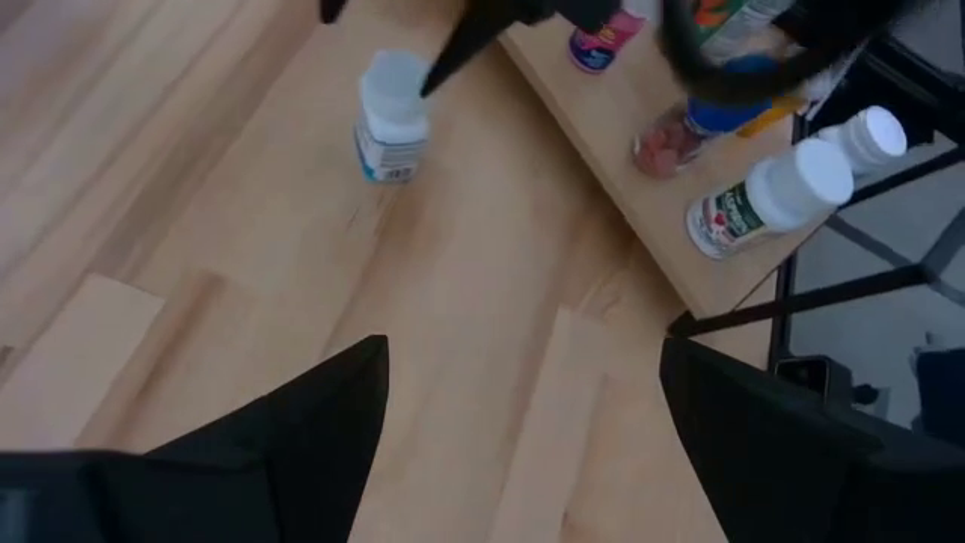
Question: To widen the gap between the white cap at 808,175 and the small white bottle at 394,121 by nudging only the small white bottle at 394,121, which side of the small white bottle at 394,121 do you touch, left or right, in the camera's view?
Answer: right

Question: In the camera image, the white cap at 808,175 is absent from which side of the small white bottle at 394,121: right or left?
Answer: left

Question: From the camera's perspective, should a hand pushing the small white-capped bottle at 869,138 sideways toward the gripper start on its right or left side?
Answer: right

